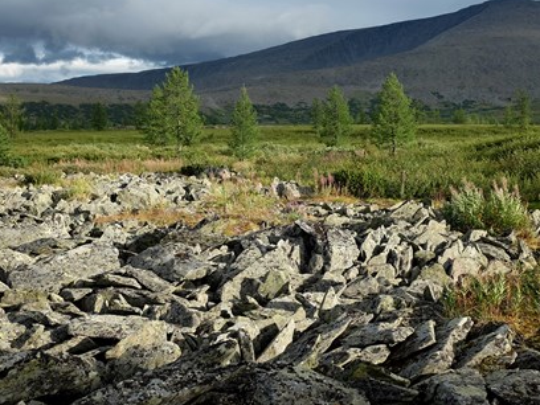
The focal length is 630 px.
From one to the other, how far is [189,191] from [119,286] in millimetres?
13595

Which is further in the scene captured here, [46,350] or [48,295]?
[48,295]

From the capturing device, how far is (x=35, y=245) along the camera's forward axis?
12.4 metres

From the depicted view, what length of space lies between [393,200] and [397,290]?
1325cm

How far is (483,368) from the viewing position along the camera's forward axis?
6.82 meters

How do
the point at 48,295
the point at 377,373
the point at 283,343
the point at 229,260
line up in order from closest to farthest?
the point at 377,373 → the point at 283,343 → the point at 48,295 → the point at 229,260

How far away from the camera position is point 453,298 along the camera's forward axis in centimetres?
872

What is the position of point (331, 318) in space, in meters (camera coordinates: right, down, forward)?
(0.80, 1.51, 8.29)

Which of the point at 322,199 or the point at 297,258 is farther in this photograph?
the point at 322,199

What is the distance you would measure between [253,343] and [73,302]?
124 inches

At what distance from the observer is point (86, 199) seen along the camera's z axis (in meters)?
20.5

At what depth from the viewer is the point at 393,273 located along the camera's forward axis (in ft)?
34.7

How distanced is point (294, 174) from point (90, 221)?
49.3ft

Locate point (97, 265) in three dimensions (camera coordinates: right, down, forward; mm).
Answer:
(-3068, 1116, 11105)

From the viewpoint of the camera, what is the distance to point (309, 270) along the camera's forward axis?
11203 millimetres

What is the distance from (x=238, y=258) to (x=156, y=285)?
172 centimetres

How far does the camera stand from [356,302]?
29.6ft

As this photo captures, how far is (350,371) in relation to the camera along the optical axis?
6.39m

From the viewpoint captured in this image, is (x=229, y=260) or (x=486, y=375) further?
(x=229, y=260)

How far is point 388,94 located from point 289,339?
193 feet

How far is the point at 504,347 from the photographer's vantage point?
285 inches

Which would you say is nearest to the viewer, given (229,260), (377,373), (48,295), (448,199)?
(377,373)

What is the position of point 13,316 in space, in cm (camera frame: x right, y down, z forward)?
(-339, 152, 825)
